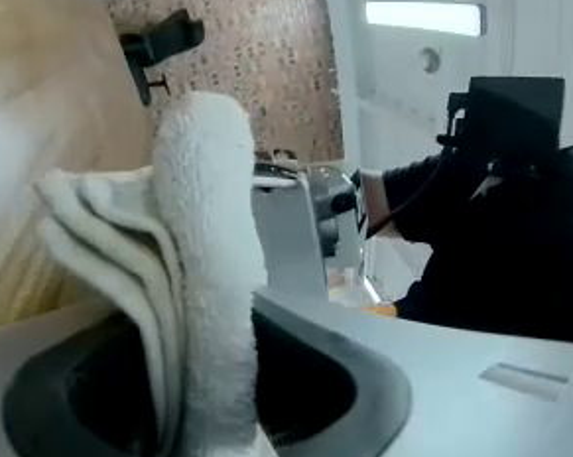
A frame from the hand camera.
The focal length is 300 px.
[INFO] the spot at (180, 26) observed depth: 2025 millimeters.
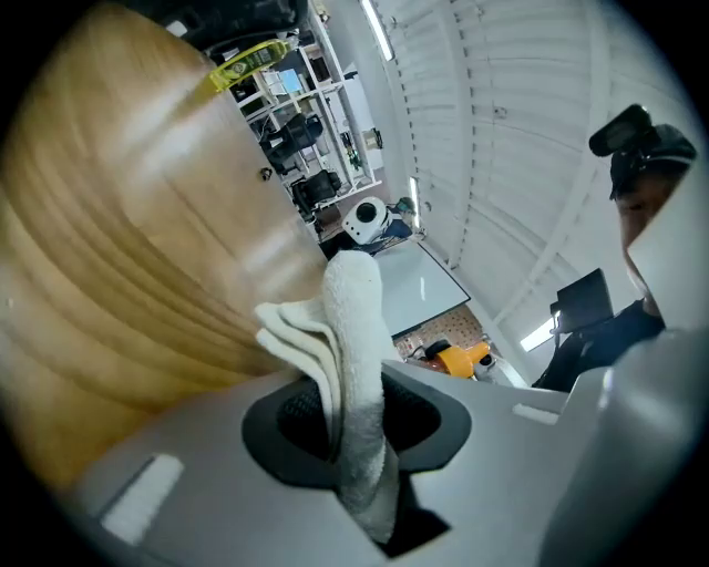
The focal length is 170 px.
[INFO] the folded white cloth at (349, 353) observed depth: 80 millimeters.
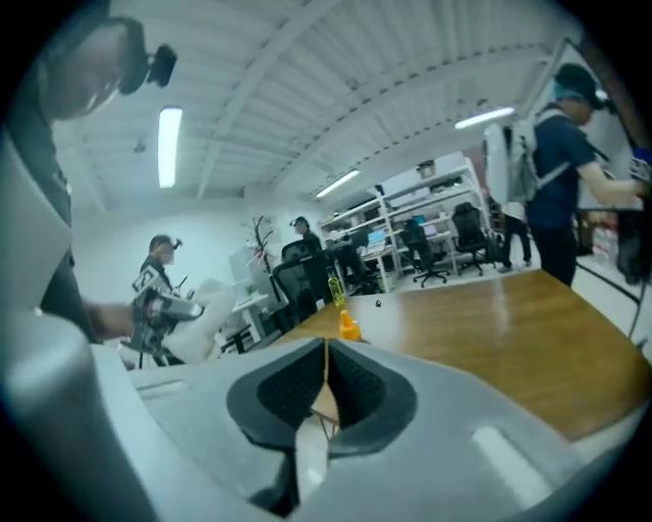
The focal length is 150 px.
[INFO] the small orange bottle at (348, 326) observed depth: 232 millimeters.
